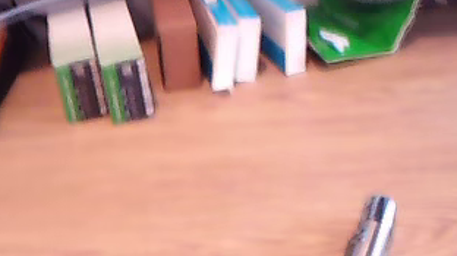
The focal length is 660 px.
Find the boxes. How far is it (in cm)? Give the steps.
Pixel: (186, 43)
Edges: (155, 33), (197, 27)
Span in pixels = √((197 - 155)² + (33 - 27)²) = 42 px
Physical span ≈ 3.1 cm
Depth = focal length × physical span / span in pixels = 660 × 3.1 / 42 = 48.7 cm
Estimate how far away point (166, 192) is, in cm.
39.6
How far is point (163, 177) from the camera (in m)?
0.411
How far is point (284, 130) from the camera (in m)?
0.441
